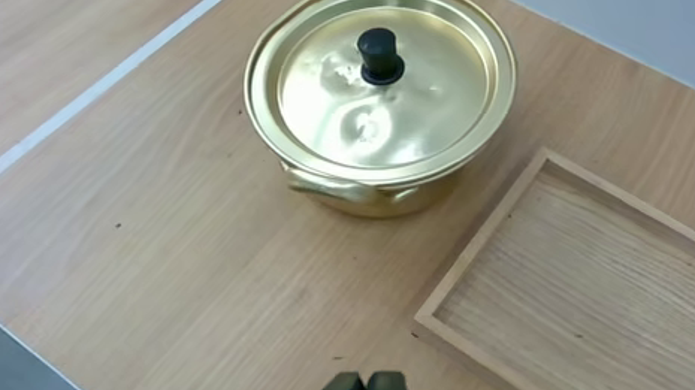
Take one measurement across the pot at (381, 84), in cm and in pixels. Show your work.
Real size ~ 16.7 cm
Edges: (277, 154), (498, 25)
Size in pixels = sqrt((498 - 277)**2 + (154 - 25)**2) = 256 px
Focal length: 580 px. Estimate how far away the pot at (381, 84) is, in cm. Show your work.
Depth = focal length * real size / size in pixels = 580 * 16.7 / 256 = 37.8 cm
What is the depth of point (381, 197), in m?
0.34
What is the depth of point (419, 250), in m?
0.40
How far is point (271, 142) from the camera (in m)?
0.34
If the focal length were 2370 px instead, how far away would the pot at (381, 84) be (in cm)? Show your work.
Depth = focal length * real size / size in pixels = 2370 * 16.7 / 256 = 154.6 cm
